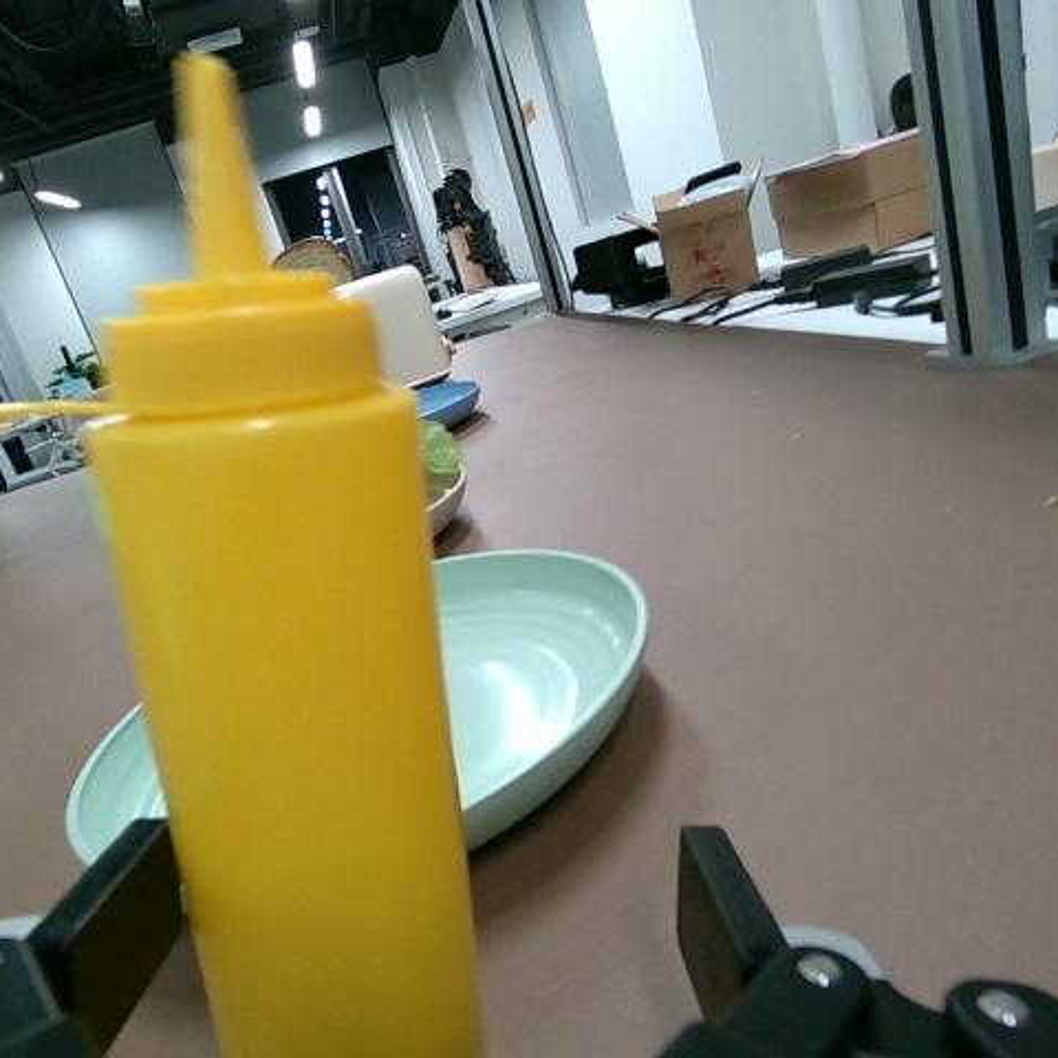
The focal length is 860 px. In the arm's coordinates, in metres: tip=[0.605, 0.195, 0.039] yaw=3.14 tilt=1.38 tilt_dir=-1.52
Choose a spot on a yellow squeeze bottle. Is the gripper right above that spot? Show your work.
Yellow squeeze bottle: pixel (258, 472)
Going straight down, the gripper lands at: (504, 1013)
Gap right in the image ~ 0.010 m (measured parallel to the ground, though from here the point appears left of the landing spot)
Gap up in the image ~ -0.046 m (measured parallel to the ground, though from here the point appears above the landing spot)
Image right, in the arm's axes = (cos(yaw), sin(yaw)) = (cos(3.14), sin(3.14)) = (-1.000, 0.002)
Image up, in the arm's axes = (-sin(yaw), cos(yaw)) = (-0.002, -1.000)
Move = gap right * image right + gap up * image up = 0.010 * (-1.000, 0.002) + (-0.046) * (-0.002, -1.000) = (-0.010, 0.046) m
Target = tip + move = (0.605, 0.195) + (-0.010, 0.046) = (0.595, 0.241) m
Length of the move = sqrt((-0.010)**2 + 0.046**2) = 0.047 m
Lined up (within 0.02 m)? 0.047 >= 0.02, so no
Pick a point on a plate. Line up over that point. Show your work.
Plate: pixel (543, 629)
Going straight down, the gripper lands at: (504, 1013)
Gap right in the image ~ 0.022 m
Gap up in the image ~ 0.164 m
Image right, in the arm's axes = (cos(yaw), sin(yaw)) = (cos(3.14), sin(3.14)) = (-1.000, 0.002)
Image up, in the arm's axes = (-sin(yaw), cos(yaw)) = (-0.002, -1.000)
Move = gap right * image right + gap up * image up = 0.022 * (-1.000, 0.002) + 0.164 * (-0.002, -1.000) = (-0.022, -0.164) m
Target = tip + move = (0.605, 0.195) + (-0.022, -0.164) = (0.583, 0.031) m
Length of the move = sqrt((-0.022)**2 + (-0.164)**2) = 0.165 m
Lined up before the move (within 0.02 m)? 0.165 >= 0.02, so no
